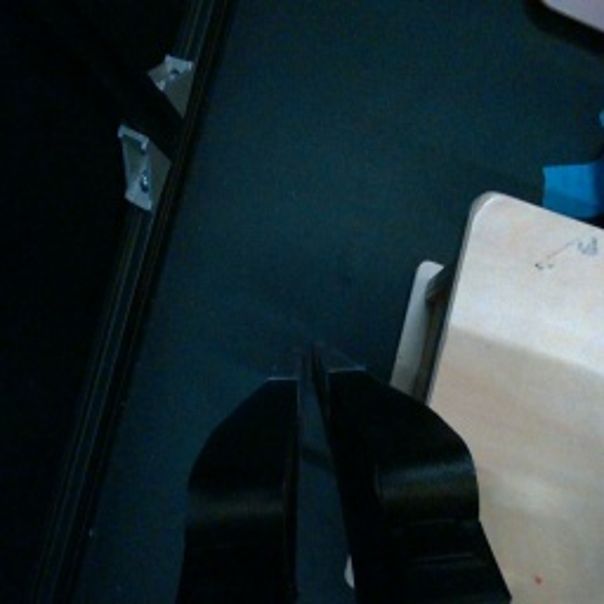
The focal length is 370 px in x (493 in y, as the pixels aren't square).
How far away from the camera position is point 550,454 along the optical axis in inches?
4.53

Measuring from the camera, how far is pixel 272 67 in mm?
253

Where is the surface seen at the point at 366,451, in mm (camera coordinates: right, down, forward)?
(13, 23, 80)

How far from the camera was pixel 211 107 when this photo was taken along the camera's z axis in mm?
257

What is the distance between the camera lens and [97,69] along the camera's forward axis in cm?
17.3

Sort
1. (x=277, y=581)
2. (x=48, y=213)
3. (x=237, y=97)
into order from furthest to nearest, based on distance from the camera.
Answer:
(x=237, y=97), (x=48, y=213), (x=277, y=581)

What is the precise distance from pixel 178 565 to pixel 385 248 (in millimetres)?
207

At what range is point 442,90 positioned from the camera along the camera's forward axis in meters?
0.237

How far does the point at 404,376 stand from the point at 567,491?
4.58 inches

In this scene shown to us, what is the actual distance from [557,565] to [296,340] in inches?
6.25

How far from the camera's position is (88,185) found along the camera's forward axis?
0.205 m

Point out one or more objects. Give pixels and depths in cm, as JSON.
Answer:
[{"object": "wooden box", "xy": [532, 378], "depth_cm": 11.7}]

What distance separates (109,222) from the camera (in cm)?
22.6

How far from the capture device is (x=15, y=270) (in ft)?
0.582

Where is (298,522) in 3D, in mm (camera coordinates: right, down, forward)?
(-4, 102, 233)

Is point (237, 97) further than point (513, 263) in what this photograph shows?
Yes

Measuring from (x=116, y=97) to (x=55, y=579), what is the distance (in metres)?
0.227

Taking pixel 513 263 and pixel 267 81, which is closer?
pixel 513 263
